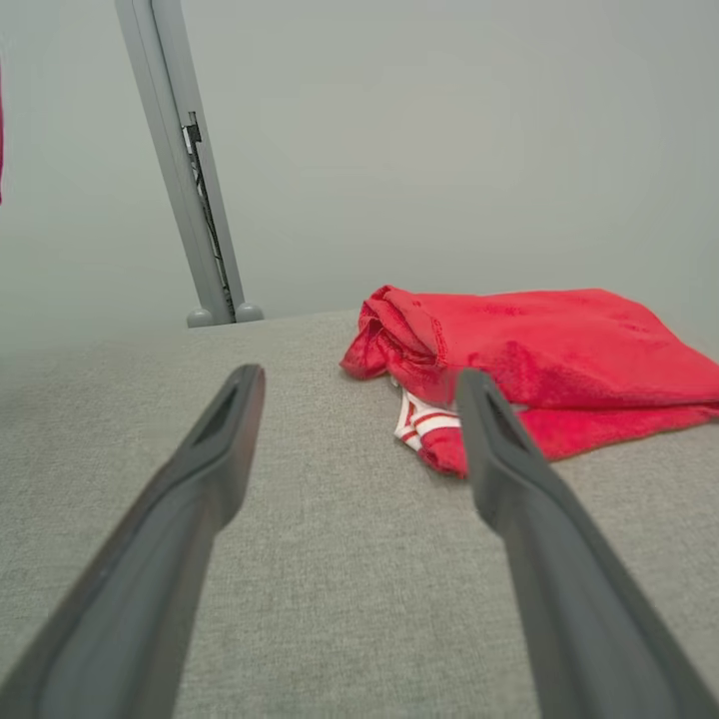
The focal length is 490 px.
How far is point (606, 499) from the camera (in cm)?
23.3
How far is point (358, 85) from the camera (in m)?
0.57
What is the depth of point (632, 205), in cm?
67.1
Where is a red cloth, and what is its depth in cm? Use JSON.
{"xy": [587, 362], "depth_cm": 28.0}
